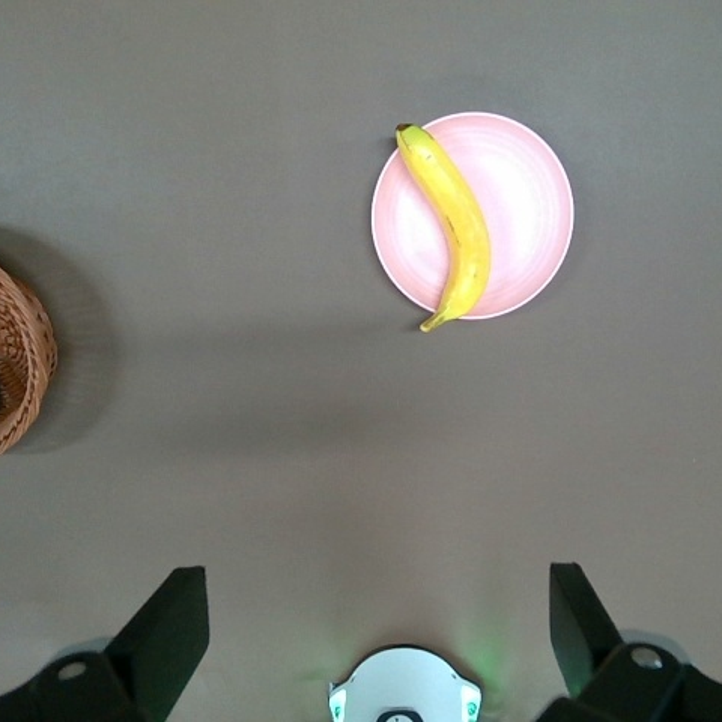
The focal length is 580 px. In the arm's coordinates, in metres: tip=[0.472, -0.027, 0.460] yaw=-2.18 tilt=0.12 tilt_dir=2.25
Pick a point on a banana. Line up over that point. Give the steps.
Banana: at (452, 199)
Where the gripper would land: (416, 320)
Gap right in the image: about 0.036 m
Gap up in the image: about 0.121 m
Image right, in the arm's axes = (cos(yaw), sin(yaw)) = (cos(-2.18), sin(-2.18)) = (-0.572, -0.820)
Image up, in the arm's axes = (-sin(yaw), cos(yaw)) = (0.820, -0.572)
Move = gap right * image right + gap up * image up = 0.036 * (-0.572, -0.820) + 0.121 * (0.820, -0.572) = (0.079, -0.099) m
New position = tip + move = (0.472, -0.027) + (0.079, -0.099) = (0.551, -0.126) m
Length of the move = sqrt(0.079^2 + (-0.099)^2) = 0.127 m
Lined up before moving (within 0.02 m)? 0.127 >= 0.02, so no
